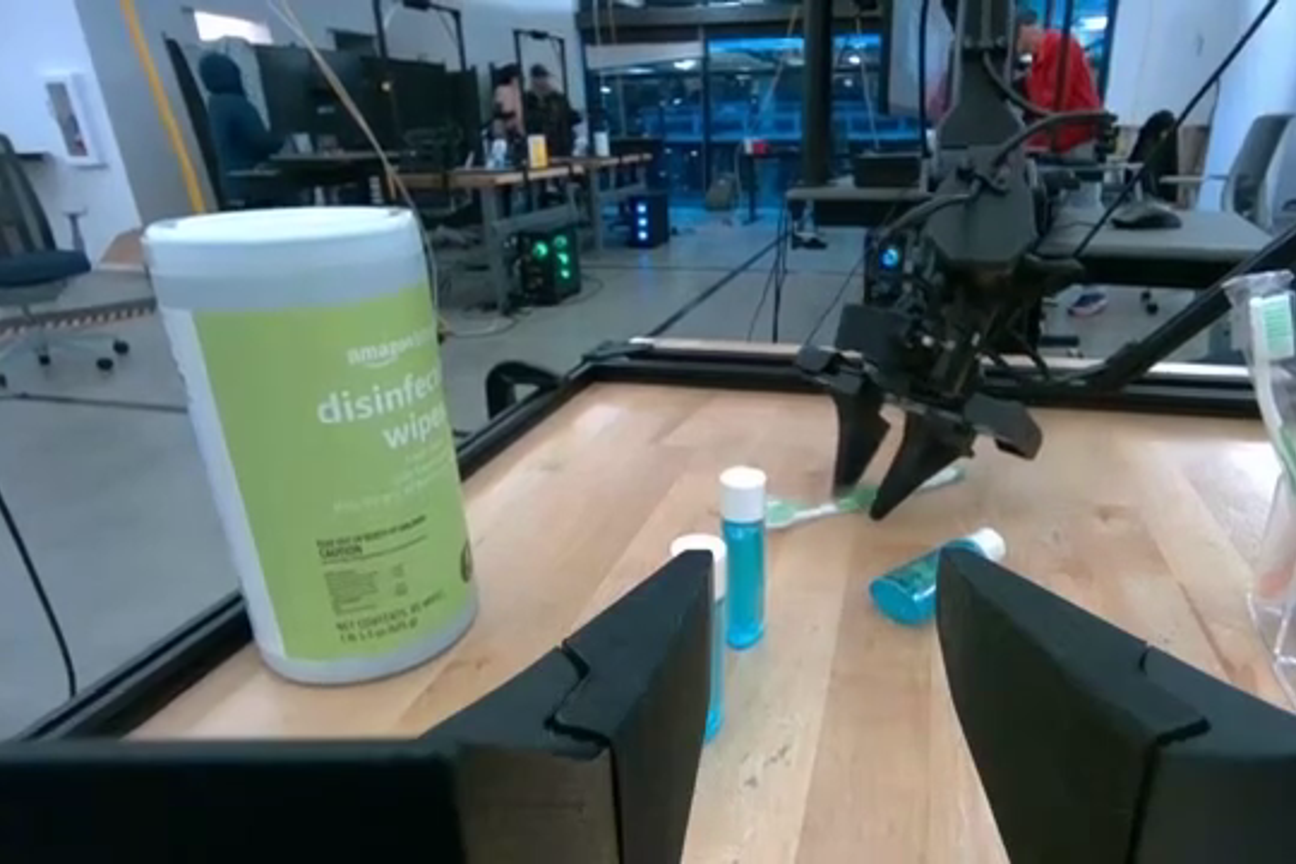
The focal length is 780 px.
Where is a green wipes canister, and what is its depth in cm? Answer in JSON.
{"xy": [294, 286], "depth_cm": 31.1}
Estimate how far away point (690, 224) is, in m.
5.868
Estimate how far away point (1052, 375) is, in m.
0.775
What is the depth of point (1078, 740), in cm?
6.8
